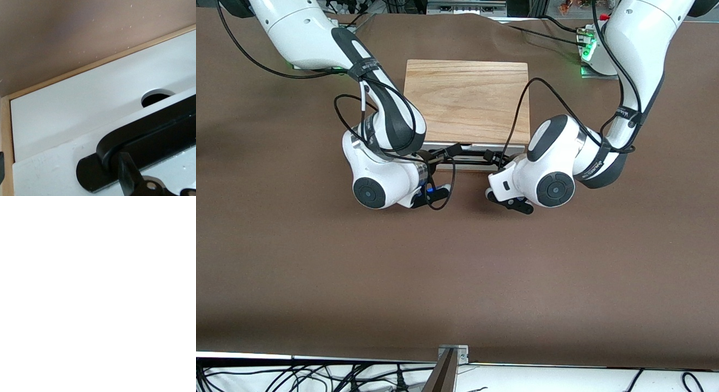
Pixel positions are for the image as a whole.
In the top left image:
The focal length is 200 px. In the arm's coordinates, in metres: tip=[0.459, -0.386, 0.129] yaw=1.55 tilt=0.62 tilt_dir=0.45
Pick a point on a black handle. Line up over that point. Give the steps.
Black handle: pixel (163, 136)
Where the gripper would land: (35, 73)
Gap right in the image ≈ 0.089 m
Gap up in the image ≈ 0.008 m, after correcting for the viewing angle (in raw pixels, the point is below the landing spot)
Image right, in the arm's axes = (cos(yaw), sin(yaw)) = (cos(1.55), sin(1.55)) = (0.021, 1.000)
Image up, in the arm's axes = (-sin(yaw), cos(yaw)) = (-1.000, 0.021)
Move = gap right × image right + gap up × image up = 0.089 × (0.021, 1.000) + 0.008 × (-1.000, 0.021) = (-0.006, 0.089) m
Goal = tip + move = (0.459, -0.386) + (-0.006, 0.089) = (0.453, -0.297) m
Distance to move = √((-0.006)² + 0.089²) = 0.089 m
Lined up to begin with (within 0.02 m)? 0.089 ≥ 0.02, so no
